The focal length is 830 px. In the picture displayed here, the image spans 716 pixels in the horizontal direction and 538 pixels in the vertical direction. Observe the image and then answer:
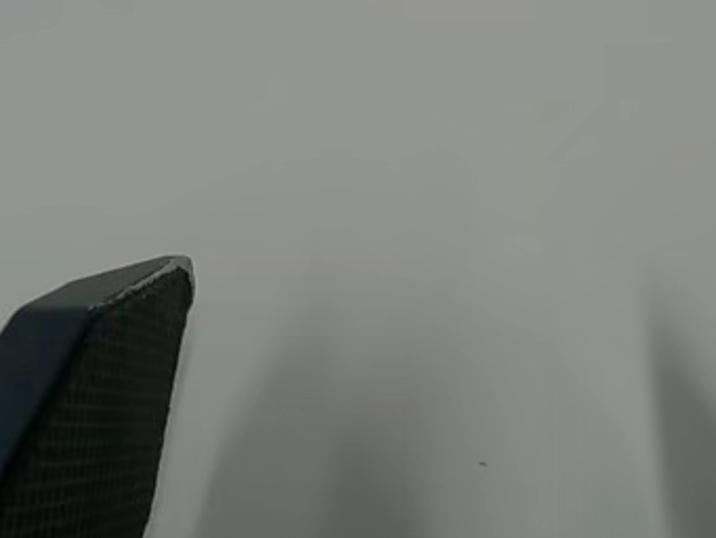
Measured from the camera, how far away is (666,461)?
110mm

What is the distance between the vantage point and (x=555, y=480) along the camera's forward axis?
0.11 m

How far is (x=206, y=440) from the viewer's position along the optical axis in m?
0.11

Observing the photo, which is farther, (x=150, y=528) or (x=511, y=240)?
(x=511, y=240)

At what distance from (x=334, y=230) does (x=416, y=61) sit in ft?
0.16

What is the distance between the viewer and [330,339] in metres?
0.12

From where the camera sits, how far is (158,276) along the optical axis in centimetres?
9.5

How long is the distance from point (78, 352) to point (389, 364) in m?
0.06

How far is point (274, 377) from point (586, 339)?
4.6cm

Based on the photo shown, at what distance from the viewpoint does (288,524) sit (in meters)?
0.10

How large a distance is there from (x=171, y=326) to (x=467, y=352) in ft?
0.14

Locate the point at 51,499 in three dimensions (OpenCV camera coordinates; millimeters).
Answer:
(-23, 18, 67)

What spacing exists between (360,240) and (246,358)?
0.03 metres

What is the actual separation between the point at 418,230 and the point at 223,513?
5.4cm

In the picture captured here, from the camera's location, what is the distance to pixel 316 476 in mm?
109

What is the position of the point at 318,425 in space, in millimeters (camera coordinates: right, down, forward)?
(-5, 21, 114)

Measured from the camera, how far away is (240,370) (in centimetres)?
11.9

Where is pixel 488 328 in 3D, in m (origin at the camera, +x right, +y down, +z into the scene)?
(0.019, 0.009, 0.124)

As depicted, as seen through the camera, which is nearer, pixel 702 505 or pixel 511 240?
pixel 702 505

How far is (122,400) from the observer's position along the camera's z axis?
8.2 cm
